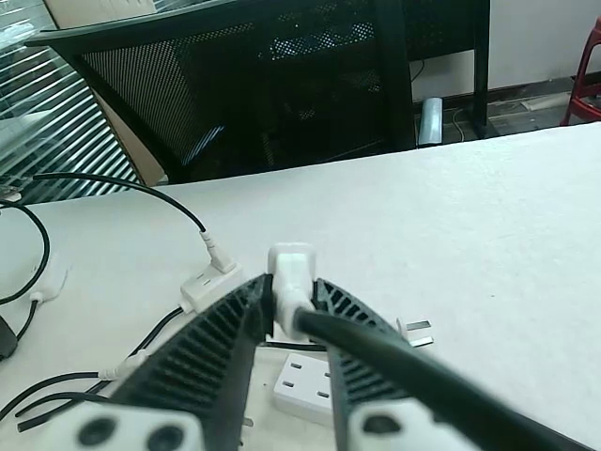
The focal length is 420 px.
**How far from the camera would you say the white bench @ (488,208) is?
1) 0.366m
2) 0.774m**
1

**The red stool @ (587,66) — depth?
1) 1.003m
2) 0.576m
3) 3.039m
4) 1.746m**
4

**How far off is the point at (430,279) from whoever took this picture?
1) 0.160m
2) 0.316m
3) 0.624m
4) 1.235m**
2

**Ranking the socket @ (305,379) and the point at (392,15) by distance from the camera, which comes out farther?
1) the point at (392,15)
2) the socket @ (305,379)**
1

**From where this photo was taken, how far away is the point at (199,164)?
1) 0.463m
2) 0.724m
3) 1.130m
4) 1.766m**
2

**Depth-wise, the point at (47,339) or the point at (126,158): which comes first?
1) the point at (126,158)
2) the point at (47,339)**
2

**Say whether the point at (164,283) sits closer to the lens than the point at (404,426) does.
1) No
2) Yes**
1

